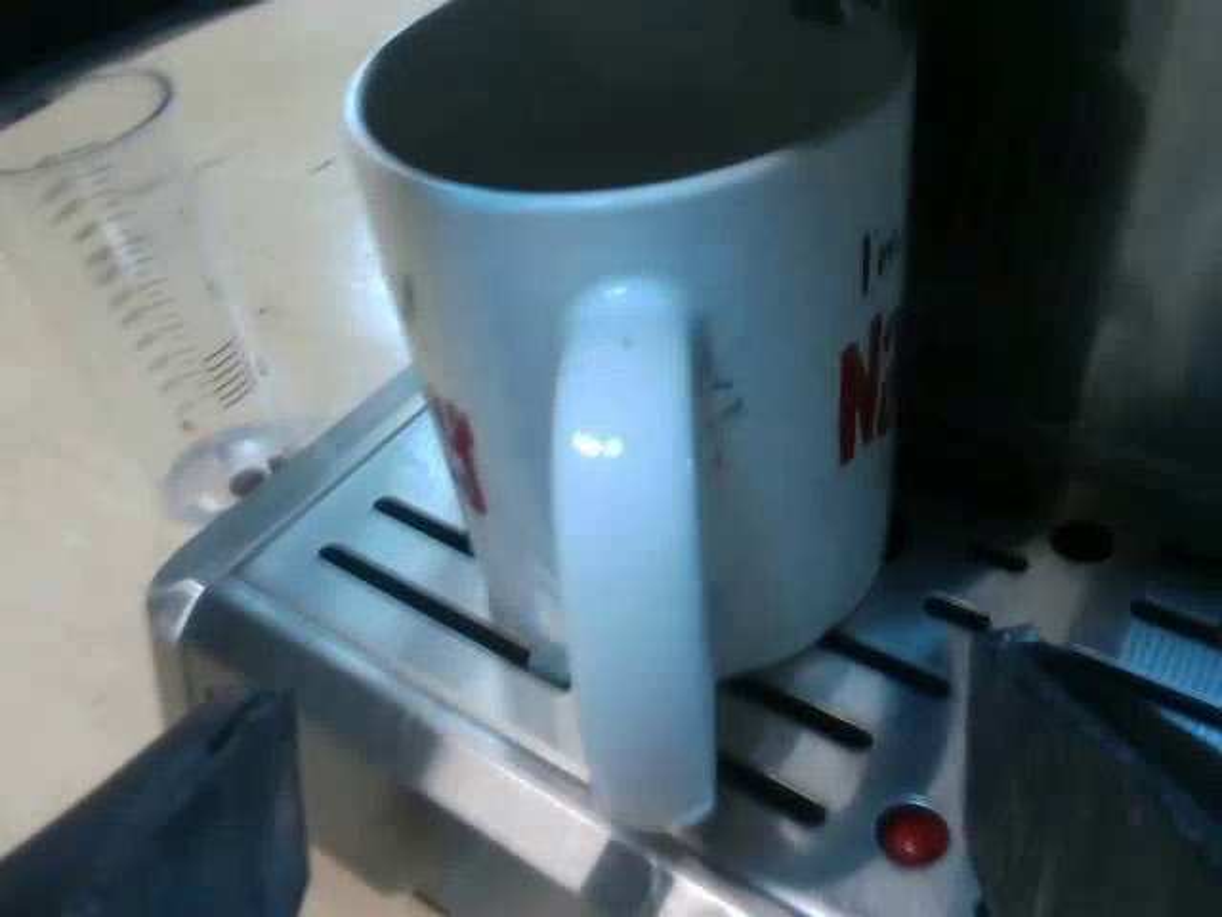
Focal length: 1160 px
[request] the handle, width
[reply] Approx. 0.6 in.
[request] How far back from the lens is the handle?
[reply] Approx. 5.1 in.
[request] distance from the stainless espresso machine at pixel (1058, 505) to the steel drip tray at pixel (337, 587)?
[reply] Approx. 5.6 in.
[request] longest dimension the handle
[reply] Approx. 2.8 in.
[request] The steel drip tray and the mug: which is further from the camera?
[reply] The steel drip tray.
